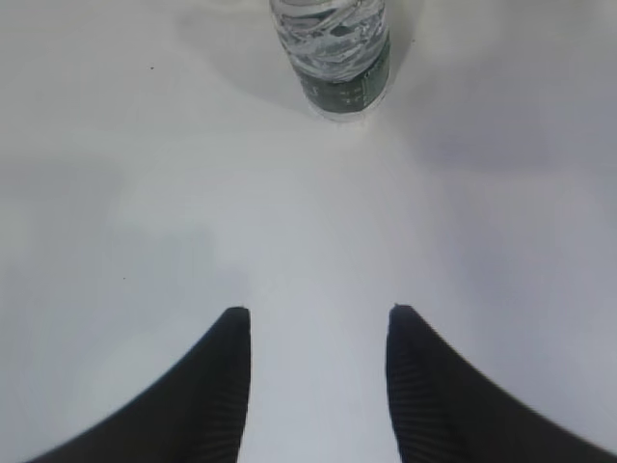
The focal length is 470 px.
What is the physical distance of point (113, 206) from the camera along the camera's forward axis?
0.363 metres

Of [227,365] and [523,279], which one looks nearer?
[227,365]

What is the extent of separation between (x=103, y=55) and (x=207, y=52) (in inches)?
3.44

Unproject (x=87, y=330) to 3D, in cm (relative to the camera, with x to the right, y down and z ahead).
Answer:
(-16.4, 8.4, 35.3)

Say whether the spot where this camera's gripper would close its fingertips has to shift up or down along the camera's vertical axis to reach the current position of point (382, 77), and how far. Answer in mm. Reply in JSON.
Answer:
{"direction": "up", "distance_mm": 115}

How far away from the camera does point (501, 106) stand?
1.051 feet

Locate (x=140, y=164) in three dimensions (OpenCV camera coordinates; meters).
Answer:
(-0.129, -0.039, 0.363)

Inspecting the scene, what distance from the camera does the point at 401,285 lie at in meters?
0.317

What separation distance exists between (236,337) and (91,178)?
314mm

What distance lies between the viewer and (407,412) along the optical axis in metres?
0.100

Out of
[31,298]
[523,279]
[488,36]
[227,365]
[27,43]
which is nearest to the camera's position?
[227,365]

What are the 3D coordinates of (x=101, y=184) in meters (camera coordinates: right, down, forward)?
(-0.160, -0.024, 0.367)

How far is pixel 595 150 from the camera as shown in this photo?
12.05 inches

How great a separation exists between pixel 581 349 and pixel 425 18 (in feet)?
0.791

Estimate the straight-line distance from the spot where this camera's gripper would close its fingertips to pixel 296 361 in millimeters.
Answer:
213

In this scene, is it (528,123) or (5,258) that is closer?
(528,123)

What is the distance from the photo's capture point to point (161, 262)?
35.0cm

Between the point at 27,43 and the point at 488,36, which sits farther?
the point at 27,43

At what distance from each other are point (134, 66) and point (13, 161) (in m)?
0.124

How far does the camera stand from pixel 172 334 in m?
0.341

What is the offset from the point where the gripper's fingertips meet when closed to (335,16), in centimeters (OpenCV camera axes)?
(1.0, -12.1, 9.2)

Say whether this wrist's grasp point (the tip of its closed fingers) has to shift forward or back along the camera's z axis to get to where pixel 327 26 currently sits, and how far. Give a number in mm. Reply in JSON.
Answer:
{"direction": "forward", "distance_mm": 96}

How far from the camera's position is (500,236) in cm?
30.9

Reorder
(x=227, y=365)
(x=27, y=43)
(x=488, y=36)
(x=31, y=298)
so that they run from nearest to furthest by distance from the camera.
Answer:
(x=227, y=365), (x=488, y=36), (x=31, y=298), (x=27, y=43)

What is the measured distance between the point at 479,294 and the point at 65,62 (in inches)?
14.25

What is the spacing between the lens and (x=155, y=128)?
36.5 centimetres

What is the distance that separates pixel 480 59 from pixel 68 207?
322 millimetres
